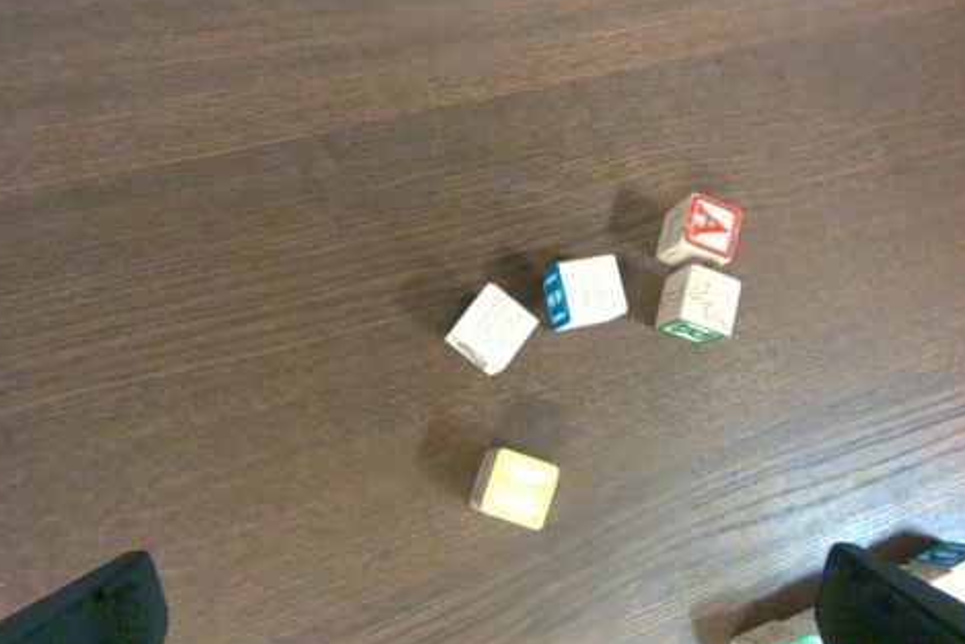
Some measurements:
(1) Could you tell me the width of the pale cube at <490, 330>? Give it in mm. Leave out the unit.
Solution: 29
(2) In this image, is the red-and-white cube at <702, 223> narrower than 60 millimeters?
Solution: yes
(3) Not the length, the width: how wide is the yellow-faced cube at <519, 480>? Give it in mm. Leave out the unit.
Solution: 35
